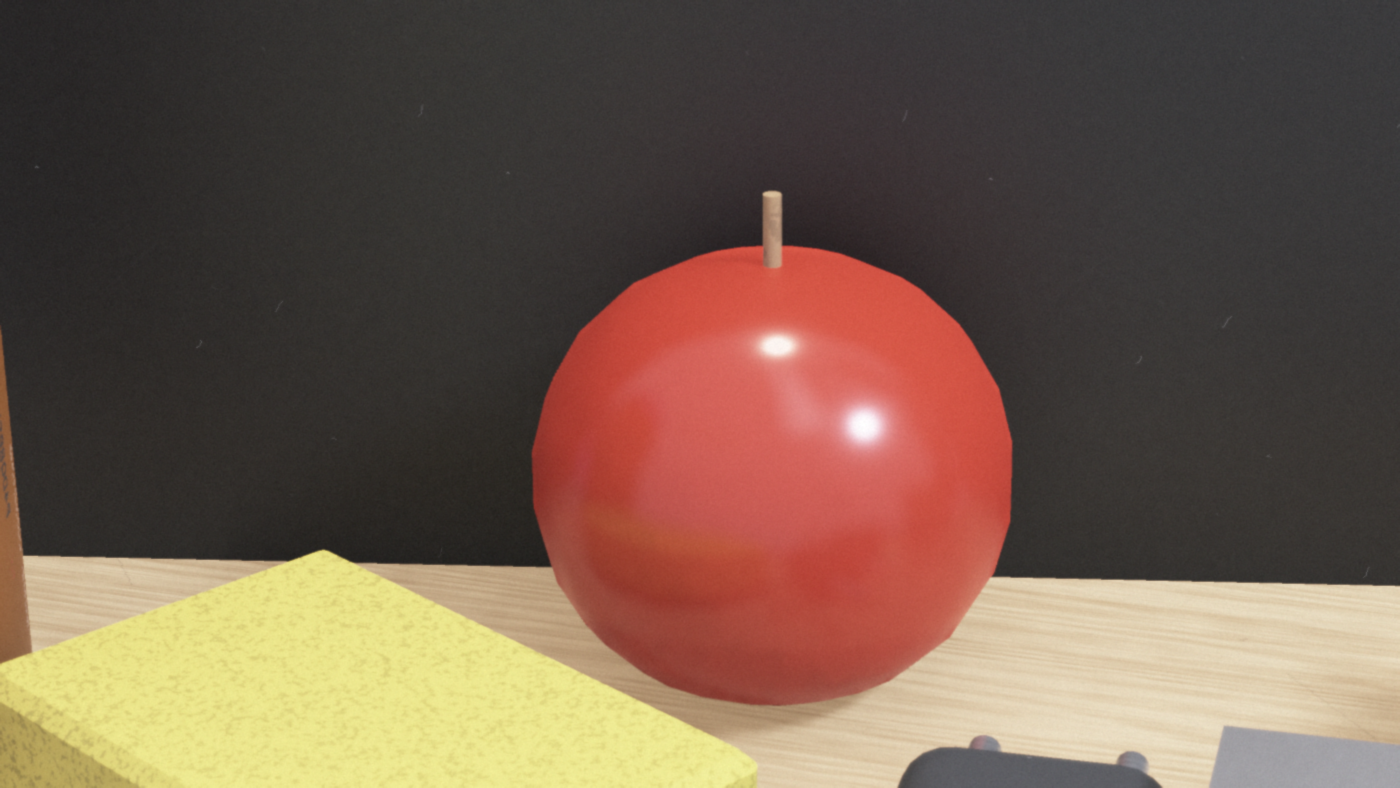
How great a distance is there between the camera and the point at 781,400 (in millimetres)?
395

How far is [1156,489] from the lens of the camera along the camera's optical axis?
46.1cm

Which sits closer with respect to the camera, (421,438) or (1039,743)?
(1039,743)

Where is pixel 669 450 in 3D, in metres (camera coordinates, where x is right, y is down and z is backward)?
(-0.004, 0.007, -0.396)

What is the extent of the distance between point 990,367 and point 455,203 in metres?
0.08

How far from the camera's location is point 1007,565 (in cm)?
46.7

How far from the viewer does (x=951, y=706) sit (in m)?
0.43

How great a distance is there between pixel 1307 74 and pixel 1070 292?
47 millimetres

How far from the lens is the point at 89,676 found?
1.242ft

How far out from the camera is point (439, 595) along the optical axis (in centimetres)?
46.4

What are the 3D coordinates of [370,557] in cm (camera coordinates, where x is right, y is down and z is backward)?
(-5.2, 2.6, -47.5)

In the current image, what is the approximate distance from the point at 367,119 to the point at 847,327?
0.09m

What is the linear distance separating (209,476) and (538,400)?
5.4 centimetres

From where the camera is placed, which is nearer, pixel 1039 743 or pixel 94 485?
pixel 1039 743

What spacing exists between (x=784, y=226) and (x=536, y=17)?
4.8 cm

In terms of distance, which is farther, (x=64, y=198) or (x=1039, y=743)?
(x=64, y=198)

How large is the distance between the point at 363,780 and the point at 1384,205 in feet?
0.59

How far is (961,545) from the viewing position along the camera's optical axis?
0.41 metres

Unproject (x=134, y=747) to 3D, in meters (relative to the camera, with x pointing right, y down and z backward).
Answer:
(-0.067, 0.042, -0.361)

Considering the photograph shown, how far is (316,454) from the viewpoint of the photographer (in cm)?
46.9

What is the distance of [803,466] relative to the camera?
0.39 meters
